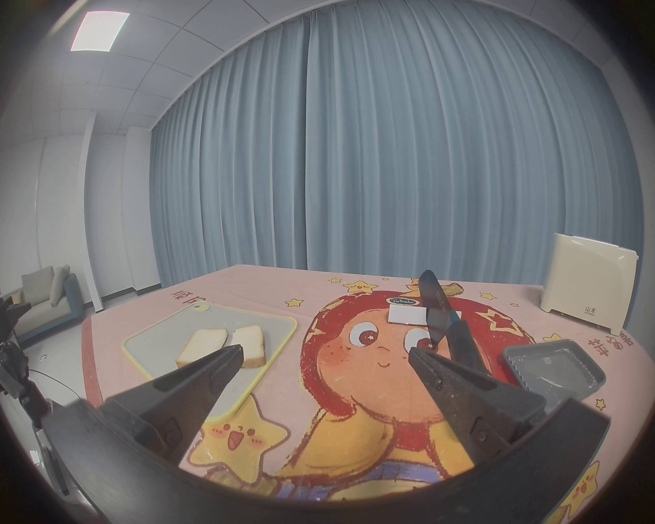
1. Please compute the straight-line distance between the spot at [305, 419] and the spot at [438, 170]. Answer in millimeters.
approx. 1037 mm
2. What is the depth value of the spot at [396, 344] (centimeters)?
approx. 21.4 cm
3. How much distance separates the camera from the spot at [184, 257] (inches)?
approx. 70.9 in
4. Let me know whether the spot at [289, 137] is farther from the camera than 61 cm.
yes
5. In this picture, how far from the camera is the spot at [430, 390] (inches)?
approx. 2.8 in
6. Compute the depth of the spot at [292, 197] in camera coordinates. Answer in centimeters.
approx. 105.1 cm
